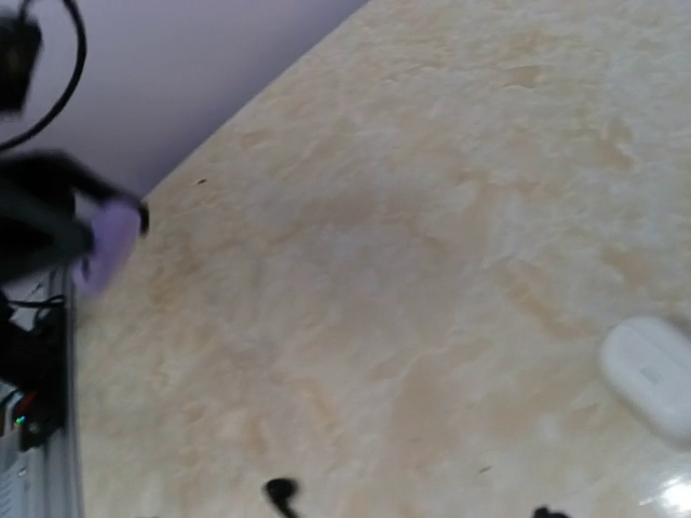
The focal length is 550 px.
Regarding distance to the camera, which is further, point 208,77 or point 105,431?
point 208,77

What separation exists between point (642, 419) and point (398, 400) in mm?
135

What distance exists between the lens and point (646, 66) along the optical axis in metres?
0.352

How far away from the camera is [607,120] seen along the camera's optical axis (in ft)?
1.133

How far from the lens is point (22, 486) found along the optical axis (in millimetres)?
479

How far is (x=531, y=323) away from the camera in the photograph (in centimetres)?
29.6

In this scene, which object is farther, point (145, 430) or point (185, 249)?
point (185, 249)

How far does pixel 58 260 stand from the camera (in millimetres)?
246

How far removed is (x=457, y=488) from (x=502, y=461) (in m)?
0.027

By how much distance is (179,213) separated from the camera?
0.613m

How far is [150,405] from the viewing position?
17.36 inches

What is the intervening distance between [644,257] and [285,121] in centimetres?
41.9

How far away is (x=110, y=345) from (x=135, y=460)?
0.158 m

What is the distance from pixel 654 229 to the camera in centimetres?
28.3

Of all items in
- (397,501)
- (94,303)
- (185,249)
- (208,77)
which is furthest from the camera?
(208,77)

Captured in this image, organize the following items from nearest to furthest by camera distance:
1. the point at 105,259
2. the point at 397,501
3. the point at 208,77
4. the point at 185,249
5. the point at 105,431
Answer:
the point at 105,259 < the point at 397,501 < the point at 105,431 < the point at 185,249 < the point at 208,77

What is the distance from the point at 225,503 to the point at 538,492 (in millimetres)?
202

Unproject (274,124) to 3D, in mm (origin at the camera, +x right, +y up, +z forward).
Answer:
(-73, 151, 608)

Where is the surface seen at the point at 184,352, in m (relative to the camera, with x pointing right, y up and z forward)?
(-0.133, -0.080, 0.458)

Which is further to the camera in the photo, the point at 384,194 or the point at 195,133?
the point at 195,133

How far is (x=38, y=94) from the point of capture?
619 mm

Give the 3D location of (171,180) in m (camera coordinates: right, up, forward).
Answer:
(-0.216, 0.100, 0.683)

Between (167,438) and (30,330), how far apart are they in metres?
0.356
